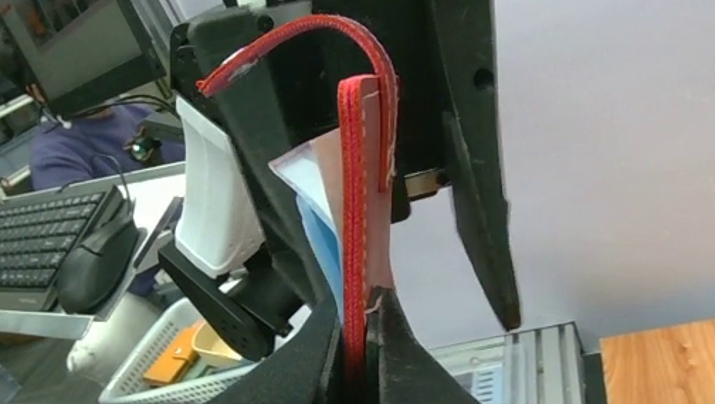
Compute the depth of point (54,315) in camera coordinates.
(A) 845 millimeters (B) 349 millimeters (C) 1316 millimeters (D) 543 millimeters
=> D
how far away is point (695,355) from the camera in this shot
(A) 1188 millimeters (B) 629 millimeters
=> B
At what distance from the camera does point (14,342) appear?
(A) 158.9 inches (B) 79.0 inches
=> A
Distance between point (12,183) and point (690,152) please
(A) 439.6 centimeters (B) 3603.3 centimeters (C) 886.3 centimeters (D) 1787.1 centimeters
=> A
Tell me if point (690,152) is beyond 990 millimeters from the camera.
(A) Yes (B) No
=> B
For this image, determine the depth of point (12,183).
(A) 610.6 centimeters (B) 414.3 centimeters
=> B
